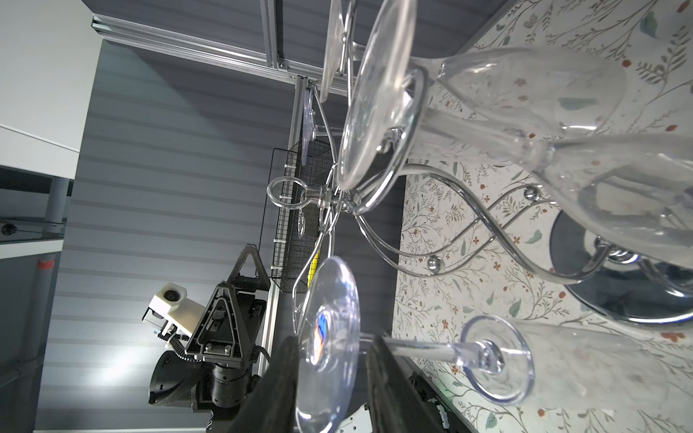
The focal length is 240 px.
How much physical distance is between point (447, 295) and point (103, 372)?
90.1 cm

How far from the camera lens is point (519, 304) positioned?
0.364 m

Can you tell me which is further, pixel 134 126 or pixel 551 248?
pixel 134 126

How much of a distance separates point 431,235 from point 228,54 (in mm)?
756

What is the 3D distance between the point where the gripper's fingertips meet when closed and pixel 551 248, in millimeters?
355

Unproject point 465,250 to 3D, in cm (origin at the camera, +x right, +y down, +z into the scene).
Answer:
(26.4, 7.5, 48.8)

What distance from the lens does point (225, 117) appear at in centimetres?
73.8

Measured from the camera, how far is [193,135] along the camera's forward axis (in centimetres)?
71.9

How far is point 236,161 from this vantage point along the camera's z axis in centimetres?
73.8

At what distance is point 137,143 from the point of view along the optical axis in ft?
2.263

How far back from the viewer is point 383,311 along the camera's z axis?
0.808 m

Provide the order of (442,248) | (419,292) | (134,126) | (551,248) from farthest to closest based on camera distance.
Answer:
(134,126) > (419,292) > (442,248) > (551,248)

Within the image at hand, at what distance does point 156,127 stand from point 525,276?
922 millimetres

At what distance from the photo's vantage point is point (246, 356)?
27.6 centimetres

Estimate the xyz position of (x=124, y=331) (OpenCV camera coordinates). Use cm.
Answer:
(-57.0, 30.7, 66.2)

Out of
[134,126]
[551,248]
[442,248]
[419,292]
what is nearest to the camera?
[551,248]

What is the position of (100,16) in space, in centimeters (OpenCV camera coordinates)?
(-63.4, -49.6, 65.8)

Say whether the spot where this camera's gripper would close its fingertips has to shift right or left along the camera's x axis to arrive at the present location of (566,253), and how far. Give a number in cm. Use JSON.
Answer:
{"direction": "right", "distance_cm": 28.3}

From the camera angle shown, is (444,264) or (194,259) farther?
(194,259)

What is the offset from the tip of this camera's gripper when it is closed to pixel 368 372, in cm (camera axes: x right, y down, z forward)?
(1.5, 0.9, 0.2)

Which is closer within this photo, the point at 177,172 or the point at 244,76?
the point at 177,172

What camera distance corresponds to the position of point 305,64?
0.749 meters

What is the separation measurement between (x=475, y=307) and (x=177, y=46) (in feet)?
3.211

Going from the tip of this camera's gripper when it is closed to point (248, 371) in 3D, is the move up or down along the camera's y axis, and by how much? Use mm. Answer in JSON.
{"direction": "down", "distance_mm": 166}

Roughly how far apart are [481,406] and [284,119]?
31.28 inches

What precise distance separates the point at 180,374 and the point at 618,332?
0.521 meters

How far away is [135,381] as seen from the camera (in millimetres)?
662
